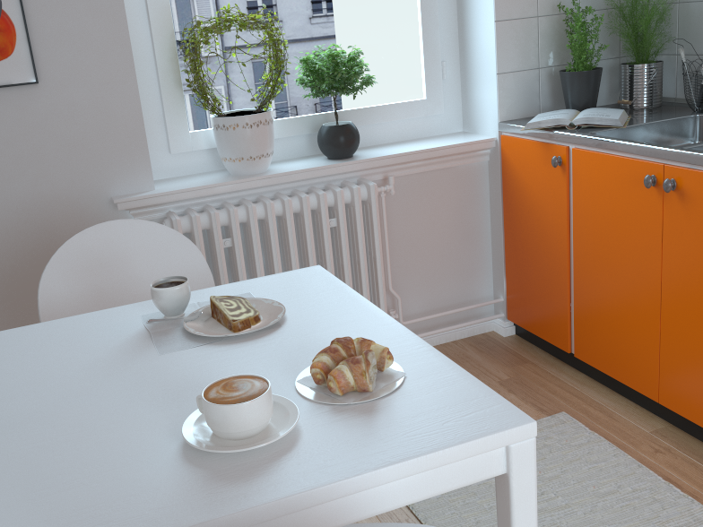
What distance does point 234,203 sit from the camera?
275cm

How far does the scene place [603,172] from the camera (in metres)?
2.49

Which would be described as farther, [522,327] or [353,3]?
[522,327]

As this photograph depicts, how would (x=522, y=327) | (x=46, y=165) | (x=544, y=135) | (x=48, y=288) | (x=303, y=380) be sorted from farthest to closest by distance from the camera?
(x=522, y=327)
(x=544, y=135)
(x=46, y=165)
(x=48, y=288)
(x=303, y=380)

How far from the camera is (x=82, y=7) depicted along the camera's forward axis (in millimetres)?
2425

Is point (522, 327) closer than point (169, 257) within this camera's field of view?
No

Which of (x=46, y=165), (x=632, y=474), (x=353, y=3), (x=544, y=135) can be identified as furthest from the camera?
(x=353, y=3)

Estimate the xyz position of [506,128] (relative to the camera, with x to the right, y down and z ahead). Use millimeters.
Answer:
(572, -499, 2943)

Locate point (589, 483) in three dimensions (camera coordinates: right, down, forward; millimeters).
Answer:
(656, 607, 2205)

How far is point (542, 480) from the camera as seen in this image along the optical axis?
2.24m

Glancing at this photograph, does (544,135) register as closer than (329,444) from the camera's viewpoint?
No

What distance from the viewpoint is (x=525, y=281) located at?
9.93ft

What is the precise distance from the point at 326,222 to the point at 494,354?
862mm

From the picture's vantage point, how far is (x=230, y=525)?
2.98 ft

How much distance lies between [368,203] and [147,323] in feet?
4.72

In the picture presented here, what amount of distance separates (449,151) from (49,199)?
1418 mm

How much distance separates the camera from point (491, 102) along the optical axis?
9.84ft

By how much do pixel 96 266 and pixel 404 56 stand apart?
161 centimetres

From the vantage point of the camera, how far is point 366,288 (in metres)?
2.88

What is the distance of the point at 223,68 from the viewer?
2799 mm

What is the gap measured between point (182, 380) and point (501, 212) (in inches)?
80.9

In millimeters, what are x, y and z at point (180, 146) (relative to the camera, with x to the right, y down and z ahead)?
(-604, -414, 2799)

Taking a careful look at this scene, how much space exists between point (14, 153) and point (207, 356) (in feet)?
4.78
